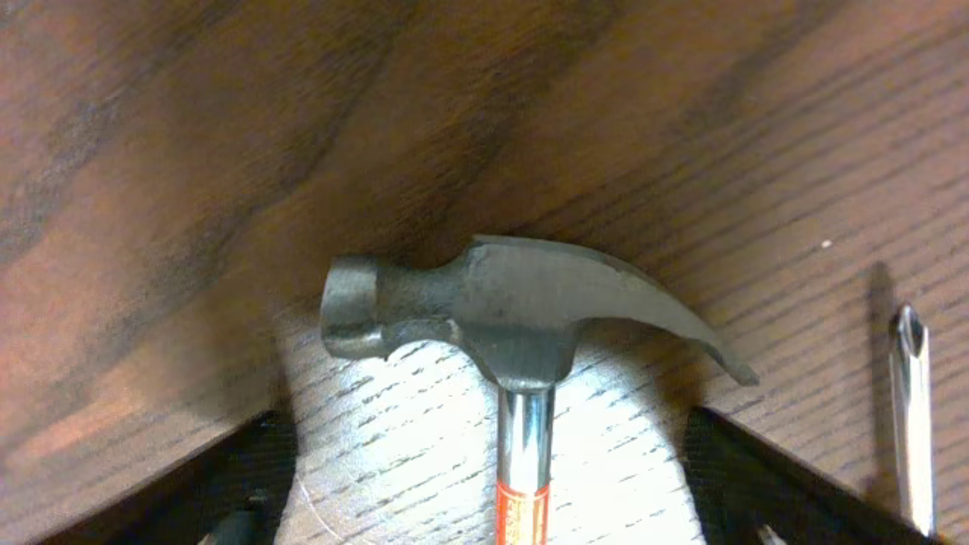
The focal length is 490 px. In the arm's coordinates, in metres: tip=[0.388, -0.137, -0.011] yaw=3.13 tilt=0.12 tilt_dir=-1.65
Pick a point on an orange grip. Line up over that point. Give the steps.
Orange grip: at (523, 507)
Where the gripper would land: (479, 443)
Gap right in the image ≈ 0.008 m
Gap up in the image ≈ -0.005 m
Image right, in the arm's axes = (cos(yaw), sin(yaw)) = (cos(3.13), sin(3.13)) = (-1.000, 0.012)
Image up, in the arm's axes = (-sin(yaw), cos(yaw)) = (-0.012, -1.000)
Move = gap right × image right + gap up × image up = 0.008 × (-1.000, 0.012) + (-0.005) × (-0.012, -1.000) = (-0.008, 0.005) m
Goal = tip + move = (0.388, -0.137) + (-0.008, 0.005) = (0.380, -0.132) m
Distance to move = √((-0.008)² + 0.005²) = 0.009 m
Lined up already (within 0.02 m)? 0.009 < 0.02, so yes
